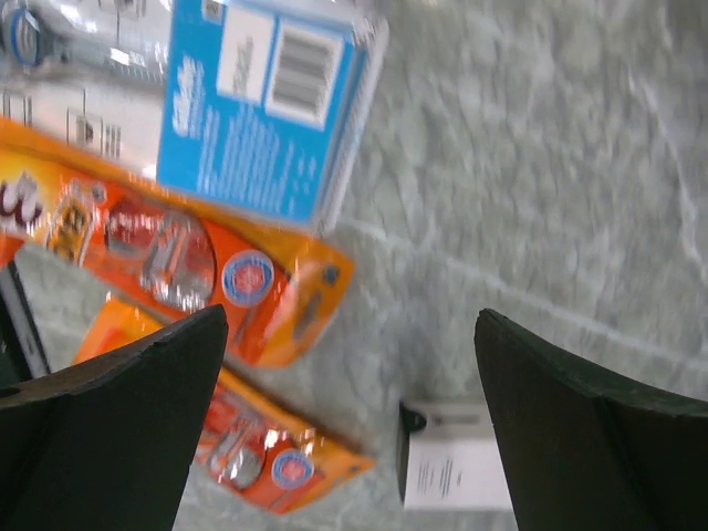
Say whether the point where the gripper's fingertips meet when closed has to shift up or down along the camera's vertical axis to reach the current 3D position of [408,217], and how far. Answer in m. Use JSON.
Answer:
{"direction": "up", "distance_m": 0.041}

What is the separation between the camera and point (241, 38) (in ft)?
0.541

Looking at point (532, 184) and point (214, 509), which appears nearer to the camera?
point (532, 184)

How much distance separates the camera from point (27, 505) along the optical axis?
0.217 feet

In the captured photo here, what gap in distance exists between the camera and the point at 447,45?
186 millimetres

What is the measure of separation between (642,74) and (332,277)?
16.7cm

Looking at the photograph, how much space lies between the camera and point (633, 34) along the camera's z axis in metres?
0.184

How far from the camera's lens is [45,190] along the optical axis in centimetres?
17.7

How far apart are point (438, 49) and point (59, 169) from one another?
6.64 inches

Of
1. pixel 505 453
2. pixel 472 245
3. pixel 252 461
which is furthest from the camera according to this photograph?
pixel 252 461

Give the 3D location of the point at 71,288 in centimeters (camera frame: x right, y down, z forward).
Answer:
(-16.0, 1.4, 23.7)

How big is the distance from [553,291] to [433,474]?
123 millimetres

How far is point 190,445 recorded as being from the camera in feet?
0.396

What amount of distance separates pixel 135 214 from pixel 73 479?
0.451 feet

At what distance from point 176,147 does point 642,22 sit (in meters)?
0.203

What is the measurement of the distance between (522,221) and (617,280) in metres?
0.066

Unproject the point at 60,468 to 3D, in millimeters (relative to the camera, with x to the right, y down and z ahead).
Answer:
(-49, 33, 70)

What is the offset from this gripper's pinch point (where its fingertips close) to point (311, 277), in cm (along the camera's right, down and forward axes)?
(-1.9, -1.2, 6.4)

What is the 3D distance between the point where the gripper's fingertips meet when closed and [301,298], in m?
0.069

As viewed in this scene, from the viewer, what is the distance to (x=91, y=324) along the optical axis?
24.6 centimetres

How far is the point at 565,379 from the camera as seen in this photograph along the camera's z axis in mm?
84

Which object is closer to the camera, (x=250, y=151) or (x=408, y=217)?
(x=250, y=151)

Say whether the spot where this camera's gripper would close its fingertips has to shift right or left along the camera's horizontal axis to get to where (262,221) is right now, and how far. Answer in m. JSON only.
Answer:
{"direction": "left", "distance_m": 0.040}

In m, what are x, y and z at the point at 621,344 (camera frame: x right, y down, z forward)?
(0.150, 0.047, 0.250)

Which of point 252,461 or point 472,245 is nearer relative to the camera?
point 472,245

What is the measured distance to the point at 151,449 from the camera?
0.099 m

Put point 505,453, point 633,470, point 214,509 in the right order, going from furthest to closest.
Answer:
point 214,509, point 505,453, point 633,470
